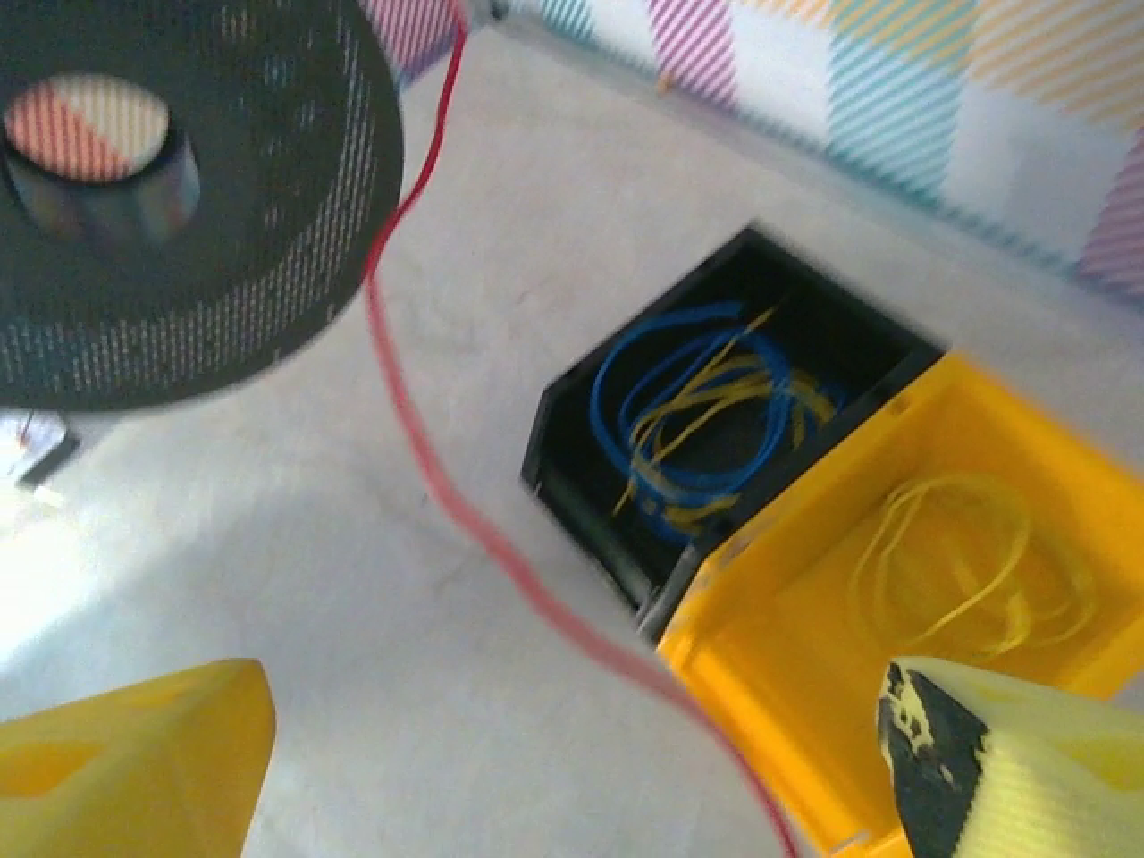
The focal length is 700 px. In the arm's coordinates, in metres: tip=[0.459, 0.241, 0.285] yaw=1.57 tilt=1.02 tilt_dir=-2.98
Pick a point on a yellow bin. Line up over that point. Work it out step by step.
Yellow bin: at (764, 642)
Going straight down, the gripper lands at: (727, 801)
Error right in the image ≈ 0.025 m
Error up in the image ≈ 0.067 m
Image right, in the arm's axes = (cos(yaw), sin(yaw)) = (cos(1.57), sin(1.57)) = (0.001, 1.000)
Image up, in the arm's axes = (-sin(yaw), cos(yaw)) = (-1.000, 0.001)
Move = error right * image right + error up * image up = 0.025 * (0.001, 1.000) + 0.067 * (-1.000, 0.001) = (-0.067, 0.025) m
Goal = tip + move = (0.459, 0.241) + (-0.067, 0.025) = (0.392, 0.266) m
Distance to move = sqrt((-0.067)^2 + 0.025^2) = 0.072 m
Lined up to begin with (within 0.02 m)? 0.072 >= 0.02, so no
